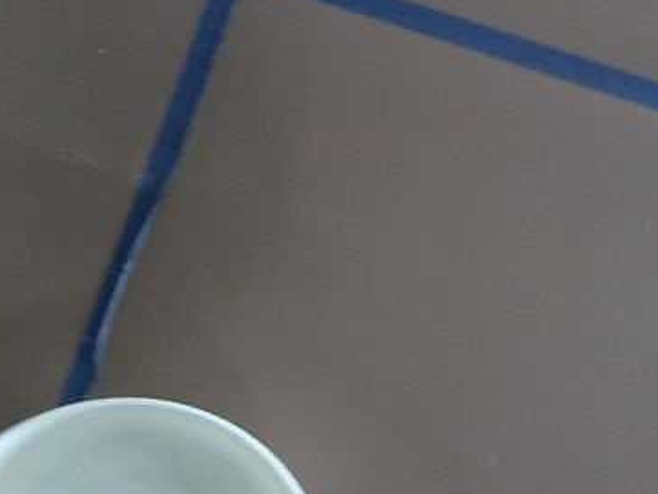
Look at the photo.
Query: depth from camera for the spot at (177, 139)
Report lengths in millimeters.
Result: About 289 mm
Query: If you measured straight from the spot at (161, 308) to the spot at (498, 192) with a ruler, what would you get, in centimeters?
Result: About 12.2 cm
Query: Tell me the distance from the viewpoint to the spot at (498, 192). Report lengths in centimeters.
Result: About 29.4 cm
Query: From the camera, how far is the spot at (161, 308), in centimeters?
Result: About 28.7 cm
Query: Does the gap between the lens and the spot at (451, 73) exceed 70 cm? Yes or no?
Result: No
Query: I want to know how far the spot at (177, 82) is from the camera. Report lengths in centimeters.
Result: About 29.0 cm
